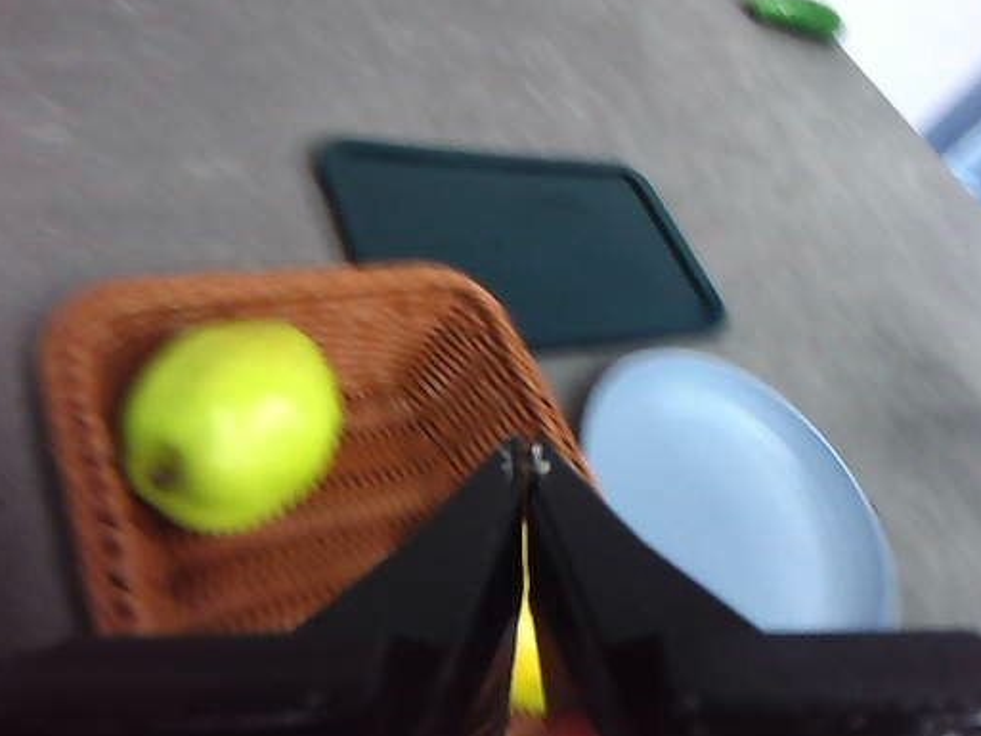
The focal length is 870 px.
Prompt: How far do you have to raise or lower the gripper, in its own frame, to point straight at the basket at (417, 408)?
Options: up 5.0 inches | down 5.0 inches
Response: down 5.0 inches

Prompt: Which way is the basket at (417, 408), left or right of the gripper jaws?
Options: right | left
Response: left

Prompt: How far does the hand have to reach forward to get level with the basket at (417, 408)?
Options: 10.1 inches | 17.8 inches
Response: 10.1 inches

